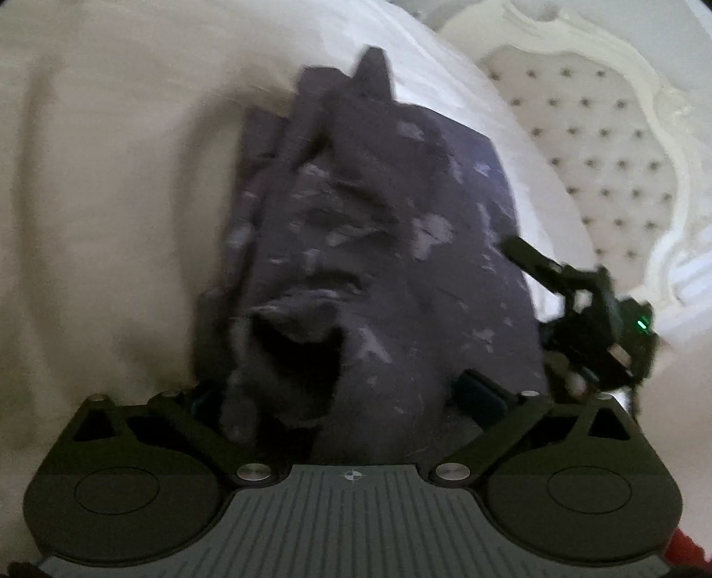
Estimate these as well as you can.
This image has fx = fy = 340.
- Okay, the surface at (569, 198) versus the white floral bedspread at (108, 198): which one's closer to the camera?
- the white floral bedspread at (108, 198)
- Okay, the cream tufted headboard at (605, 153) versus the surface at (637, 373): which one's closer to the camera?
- the surface at (637, 373)
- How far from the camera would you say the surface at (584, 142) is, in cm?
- 108.8 centimetres
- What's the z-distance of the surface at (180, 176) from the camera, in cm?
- 10.8 centimetres
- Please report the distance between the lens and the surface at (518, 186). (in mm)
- 748 millimetres
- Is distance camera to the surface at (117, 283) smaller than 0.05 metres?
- no
